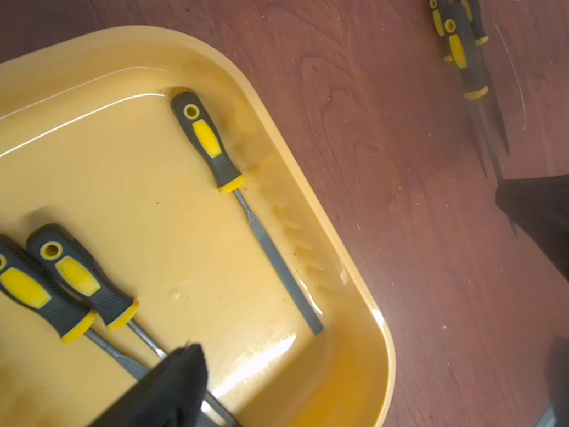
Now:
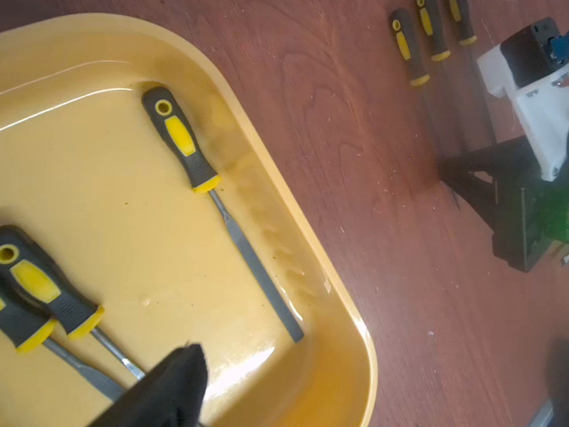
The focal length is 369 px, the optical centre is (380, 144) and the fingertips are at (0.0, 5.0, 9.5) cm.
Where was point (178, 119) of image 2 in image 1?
[205, 122]
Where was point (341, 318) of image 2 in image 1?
[360, 311]
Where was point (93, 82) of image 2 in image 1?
[125, 87]
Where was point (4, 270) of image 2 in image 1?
[50, 265]
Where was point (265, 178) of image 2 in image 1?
[289, 179]
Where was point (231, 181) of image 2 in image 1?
[254, 181]
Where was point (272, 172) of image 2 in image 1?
[296, 173]
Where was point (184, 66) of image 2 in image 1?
[211, 72]
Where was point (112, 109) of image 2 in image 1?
[143, 113]
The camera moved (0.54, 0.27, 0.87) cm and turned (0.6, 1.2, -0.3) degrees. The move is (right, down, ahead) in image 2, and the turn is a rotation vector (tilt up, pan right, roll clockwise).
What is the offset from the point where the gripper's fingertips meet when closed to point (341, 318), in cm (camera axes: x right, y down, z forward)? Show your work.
Same point in image 1: (360, 311)
Lens distortion: small
Corrected for the turn = (360, 311) rotated by (-0.6, -1.2, 0.3) degrees = (351, 316)
Disparity in x = 351 − 341 = 10 px
Pixels from centre = 351 − 380 = -29 px
Depth = (focal length × move right − pixels from centre × move ahead) ÷ disparity = (369 × 0.54 − (-29) × 0.87) ÷ 10 = (199.26 − (-25.23)) ÷ 10 = 224.49 ÷ 10 = 22.4 cm
Right of the camera ≈ -2.3 cm
Down from the camera ≈ 9.9 cm
Offset = (right, down, depth) − fingertips = (-2.3, 9.9, 22.4) − (0.0, 5.0, 9.5) = (-2.3, 4.9, 12.9) cm
Between the fingers? no
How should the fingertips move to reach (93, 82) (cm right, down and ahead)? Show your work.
Same point in image 1: (125, 87)
Lens distortion: small
Corrected for the turn = (125, 87) rotated by (-0.6, -1.2, 0.3) degrees = (114, 89)
Disparity in x = 114 − 93 = 21 px
Pixels from centre = 114 − 380 = -266 px
Depth = (focal length × move right − pixels from centre × move ahead) ÷ disparity = (369 × 0.54 − (-266) × 0.87) ÷ 21 = (199.26 − (-231.42)) ÷ 21 = 430.68 ÷ 21 = 20.5 cm
Right of the camera ≈ -16.0 cm
Down from the camera ≈ -3.3 cm
Offset = (right, down, depth) − fingertips = (-16.0, -3.3, 20.5) − (0.0, 5.0, 9.5) = (-16.0, -8.3, 11.0) cm
Between the fingers? no
